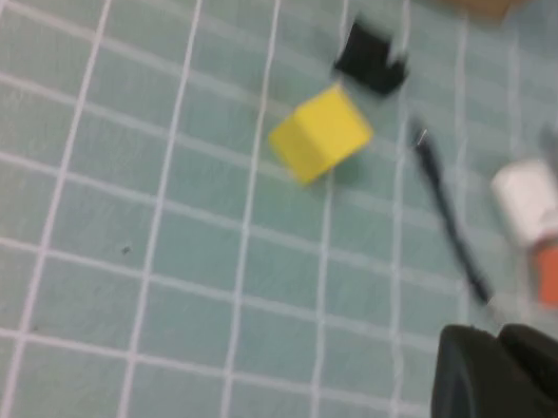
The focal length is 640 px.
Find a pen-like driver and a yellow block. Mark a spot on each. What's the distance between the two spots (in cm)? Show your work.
Pen-like driver: pixel (446, 224), depth ≈ 41.7 cm
Yellow block: pixel (319, 134), depth ≈ 34.7 cm
Offset in the image plane ≈ 10.2 cm
Depth offset = 41.7 - 34.7 = 7.0 cm
Total distance = √(offset in the image plane² + depth offset²) = √(10.2² + 7.0²) = 12.4 cm
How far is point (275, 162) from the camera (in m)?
0.38
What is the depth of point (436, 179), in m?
0.43
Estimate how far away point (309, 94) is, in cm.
40.5
